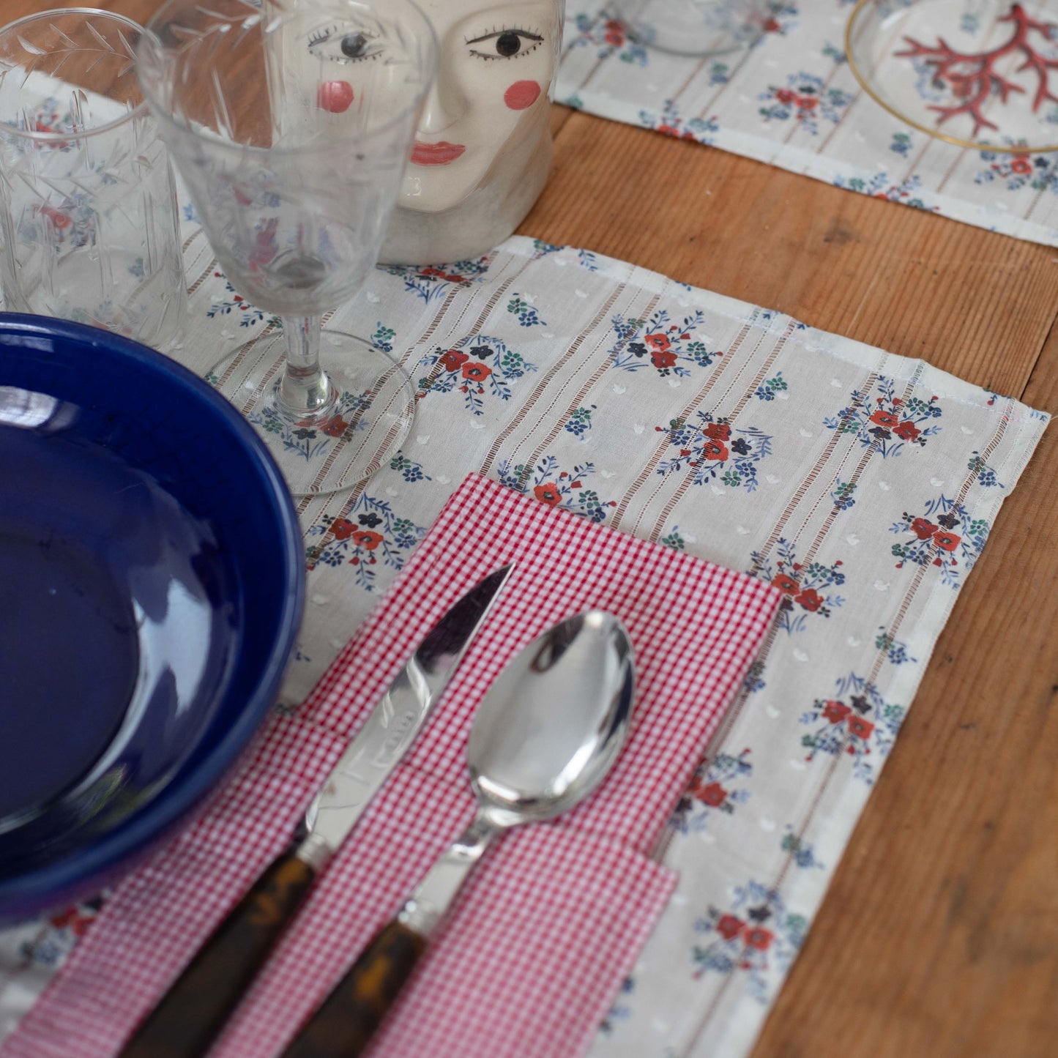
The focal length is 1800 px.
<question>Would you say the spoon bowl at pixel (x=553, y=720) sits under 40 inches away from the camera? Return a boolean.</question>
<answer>true</answer>
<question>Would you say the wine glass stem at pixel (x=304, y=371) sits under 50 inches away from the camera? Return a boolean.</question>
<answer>true</answer>
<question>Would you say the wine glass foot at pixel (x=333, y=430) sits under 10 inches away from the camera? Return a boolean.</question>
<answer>false</answer>
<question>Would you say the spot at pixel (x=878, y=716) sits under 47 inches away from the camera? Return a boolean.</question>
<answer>true</answer>
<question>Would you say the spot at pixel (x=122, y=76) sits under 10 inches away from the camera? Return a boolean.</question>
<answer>false</answer>
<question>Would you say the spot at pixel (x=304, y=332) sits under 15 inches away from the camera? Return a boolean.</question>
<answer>false</answer>
